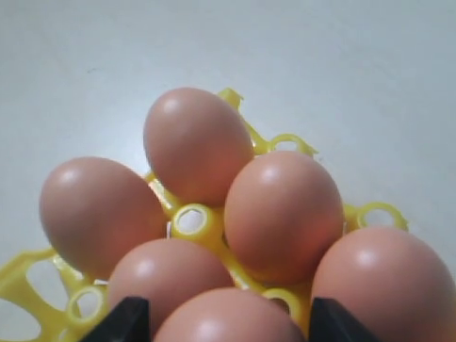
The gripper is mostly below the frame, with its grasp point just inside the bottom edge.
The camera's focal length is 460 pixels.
Going 3.5 cm along the direction the fingers point: short of the brown egg near (196, 137) still?
A: No
B: Yes
Answer:
B
Need to align with the brown egg near (196, 137): what's my horizontal and vertical correction?
A: left: 1.2 cm, then up: 3.6 cm
B: left: 1.2 cm, then down: 3.6 cm
Answer:
A
